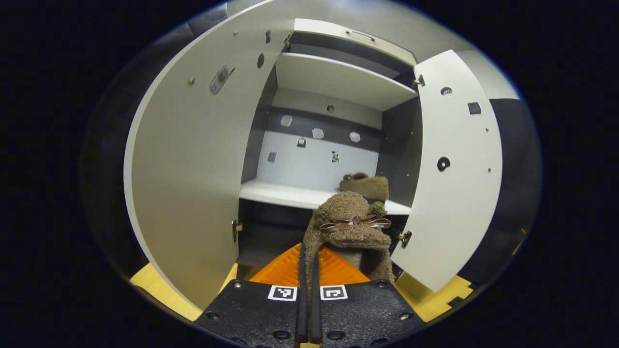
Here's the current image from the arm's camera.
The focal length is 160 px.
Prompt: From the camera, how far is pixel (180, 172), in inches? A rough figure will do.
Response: approximately 4 inches

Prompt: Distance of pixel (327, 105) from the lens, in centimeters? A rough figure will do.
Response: approximately 54 centimeters

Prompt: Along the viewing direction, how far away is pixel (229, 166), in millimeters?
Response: approximately 226 millimeters

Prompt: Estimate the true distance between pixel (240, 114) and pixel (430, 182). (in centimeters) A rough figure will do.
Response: approximately 44 centimeters

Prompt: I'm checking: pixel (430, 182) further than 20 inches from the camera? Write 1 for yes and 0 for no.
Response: 0

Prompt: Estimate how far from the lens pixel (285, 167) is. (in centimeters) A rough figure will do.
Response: approximately 57 centimeters

